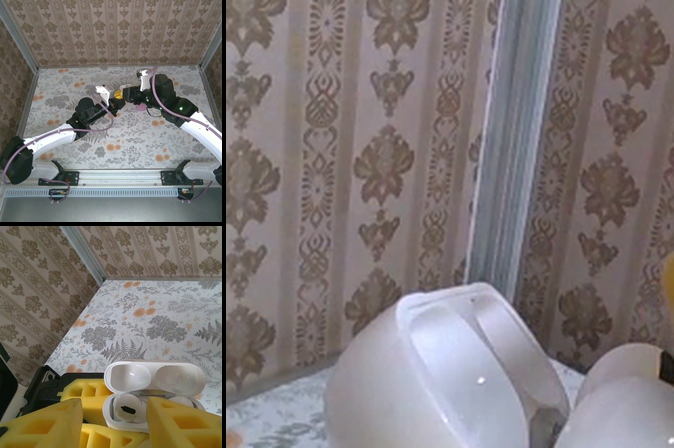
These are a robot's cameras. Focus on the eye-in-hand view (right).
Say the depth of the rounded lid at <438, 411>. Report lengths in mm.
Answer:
63 mm
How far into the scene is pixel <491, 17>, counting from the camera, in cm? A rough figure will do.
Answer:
79 cm
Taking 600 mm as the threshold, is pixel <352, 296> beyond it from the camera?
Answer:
Yep
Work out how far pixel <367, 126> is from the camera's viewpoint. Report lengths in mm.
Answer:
723 mm
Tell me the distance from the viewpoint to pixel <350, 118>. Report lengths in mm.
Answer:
707 mm
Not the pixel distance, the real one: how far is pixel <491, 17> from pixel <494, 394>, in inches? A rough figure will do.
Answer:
29 in
